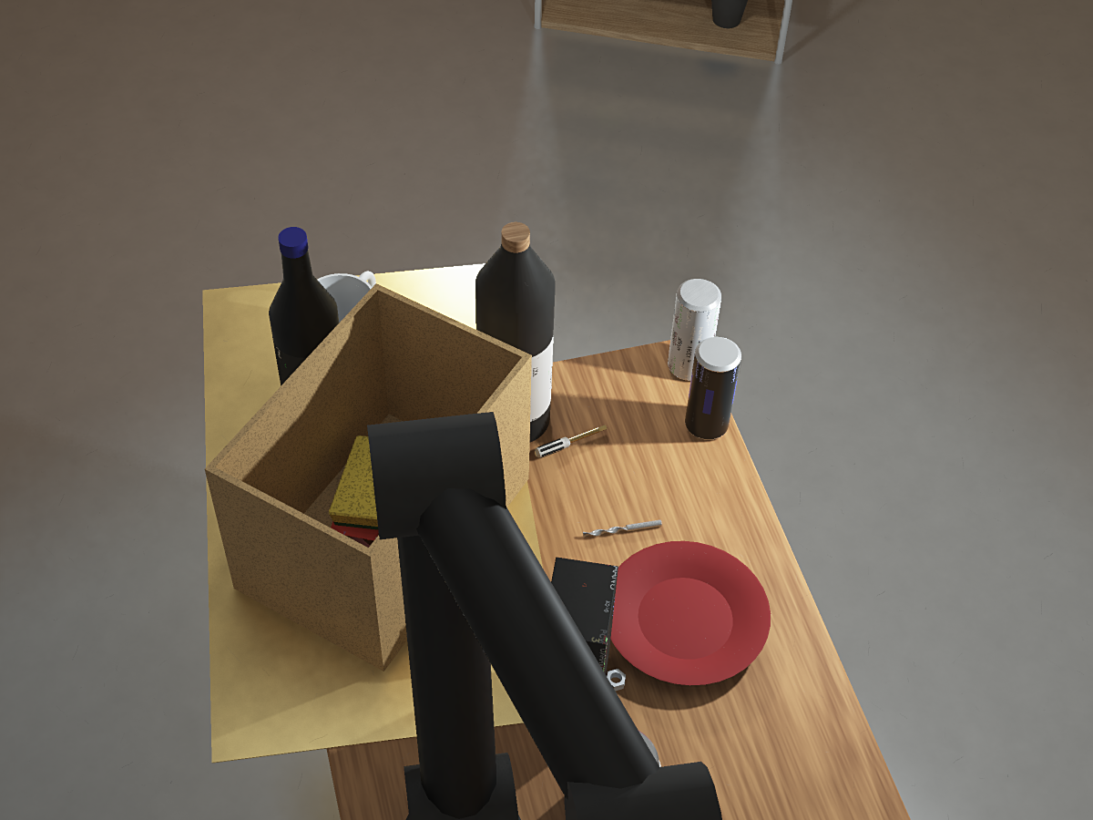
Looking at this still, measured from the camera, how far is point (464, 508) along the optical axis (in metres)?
1.17

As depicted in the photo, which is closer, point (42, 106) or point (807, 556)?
point (807, 556)

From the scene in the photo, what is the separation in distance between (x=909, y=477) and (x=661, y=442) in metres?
0.94

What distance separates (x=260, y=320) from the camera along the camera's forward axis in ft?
6.46

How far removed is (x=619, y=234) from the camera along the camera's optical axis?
302.6cm

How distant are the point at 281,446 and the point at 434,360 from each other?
7.91 inches

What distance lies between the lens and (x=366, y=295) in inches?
66.93

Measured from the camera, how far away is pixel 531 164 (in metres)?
3.15

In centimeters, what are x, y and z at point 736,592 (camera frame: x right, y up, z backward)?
(21.0, -20.2, -172.0)

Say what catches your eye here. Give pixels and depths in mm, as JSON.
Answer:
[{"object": "nut", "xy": [618, 675], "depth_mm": 1656}]

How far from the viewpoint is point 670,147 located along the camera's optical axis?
3.19m

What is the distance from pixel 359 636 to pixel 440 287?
1.823 ft

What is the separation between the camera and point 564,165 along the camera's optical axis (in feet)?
10.33

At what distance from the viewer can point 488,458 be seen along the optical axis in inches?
46.48

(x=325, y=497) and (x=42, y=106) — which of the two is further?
(x=42, y=106)

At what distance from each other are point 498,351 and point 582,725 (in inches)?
25.11

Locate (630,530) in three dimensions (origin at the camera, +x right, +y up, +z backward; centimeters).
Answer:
(9.6, -13.8, -177.6)
